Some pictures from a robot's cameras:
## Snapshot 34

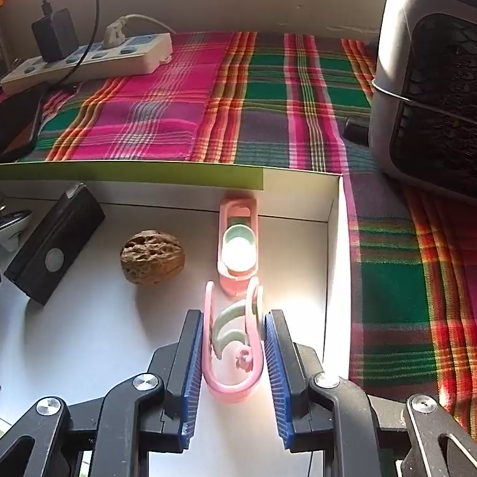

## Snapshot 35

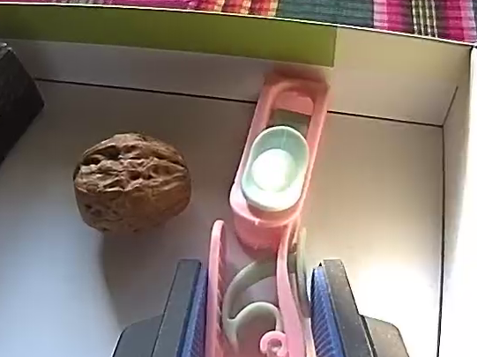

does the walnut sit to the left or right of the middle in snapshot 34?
left
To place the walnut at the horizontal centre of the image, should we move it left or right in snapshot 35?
right
